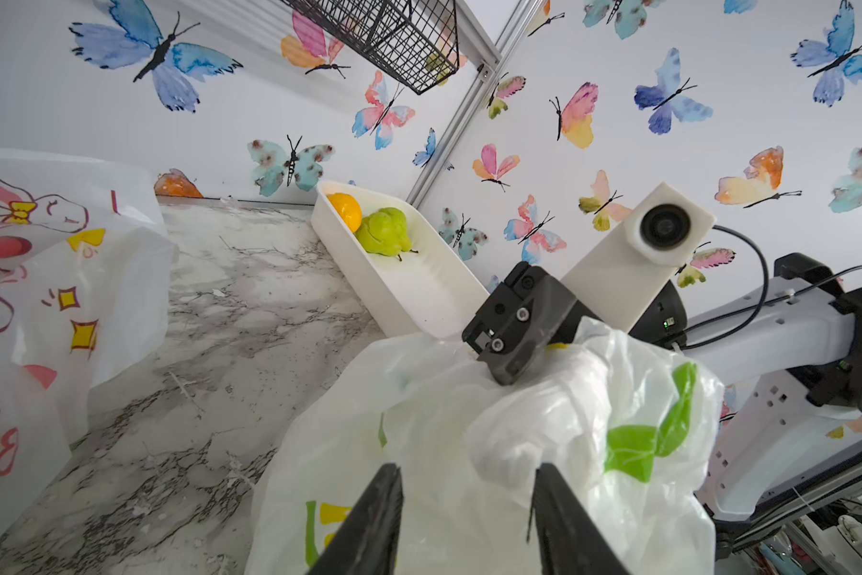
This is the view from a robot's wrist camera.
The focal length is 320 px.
Q1. To aim the TCP right at the bag at (84, 244), is that up or down in the image? Answer in a sentence.
A1. As shown by the wrist cam, the gripper reaches the bag at (84, 244) in aim by moving up.

Q2. How far must the end effector move forward until its tips are level with the bag at (84, 244)? (Unit: cm) No need to be exact. Answer in a sentence.
A2. Only counting the approach direction, the bag at (84, 244) is forward of the fingertip plane by 14 cm.

Q3. Should you shift left or right to be lined up with the bag at (84, 244)? Answer in a sentence.
A3. To reach the bag at (84, 244), the hand has to go left.

